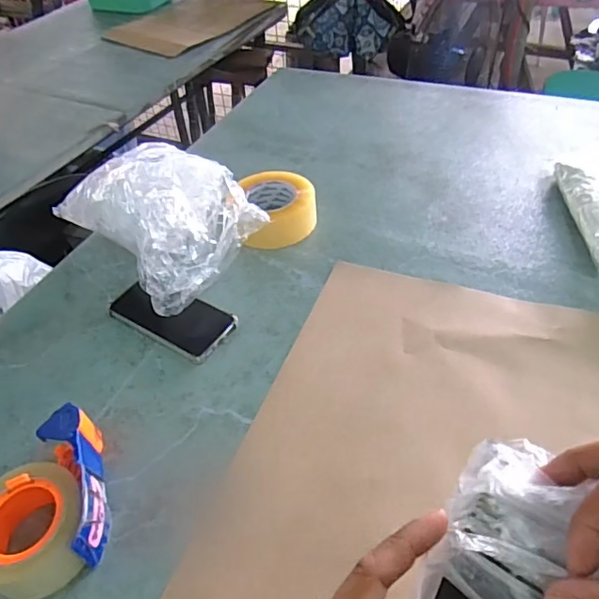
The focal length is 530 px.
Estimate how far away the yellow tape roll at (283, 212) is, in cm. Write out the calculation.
Edges: (277, 170), (277, 249)
Real span ≈ 11.8 cm
Apparent span = 249 − 170 = 79 px
Distance = focal length × real span ÷ apparent span = 530 × 11.8 ÷ 79 = 79.2 cm
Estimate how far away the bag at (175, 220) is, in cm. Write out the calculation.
Edges: (97, 168), (215, 281)
Real span ≈ 23.5 cm
Apparent span = √((215 − 97)² + (281 − 168)²) = 163 px
Distance = focal length × real span ÷ apparent span = 530 × 23.5 ÷ 163 = 76.4 cm
